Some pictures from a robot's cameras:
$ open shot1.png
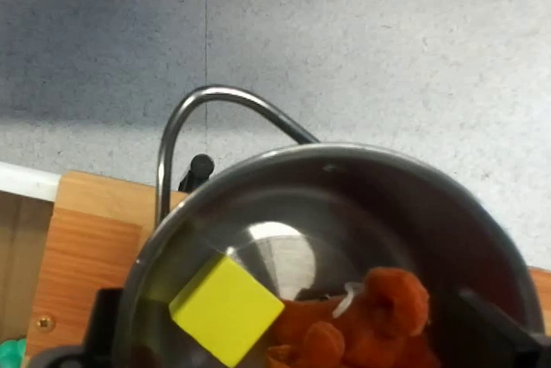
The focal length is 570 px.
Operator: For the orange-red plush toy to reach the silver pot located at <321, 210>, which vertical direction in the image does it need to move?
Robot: up
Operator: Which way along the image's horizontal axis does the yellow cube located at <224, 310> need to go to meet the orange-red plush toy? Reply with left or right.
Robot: right
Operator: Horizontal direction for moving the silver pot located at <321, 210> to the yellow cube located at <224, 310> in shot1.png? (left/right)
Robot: left
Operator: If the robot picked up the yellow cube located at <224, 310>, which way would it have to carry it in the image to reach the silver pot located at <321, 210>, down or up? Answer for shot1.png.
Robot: up
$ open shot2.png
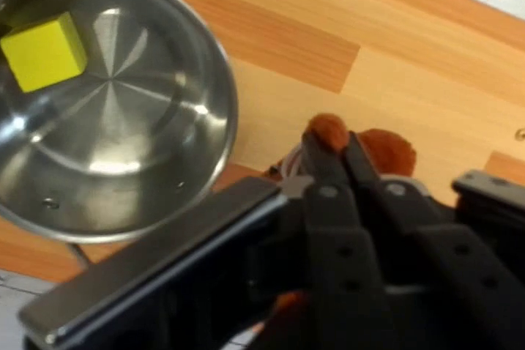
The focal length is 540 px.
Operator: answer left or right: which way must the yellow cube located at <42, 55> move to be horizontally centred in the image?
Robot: right
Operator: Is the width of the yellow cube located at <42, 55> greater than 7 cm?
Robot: no
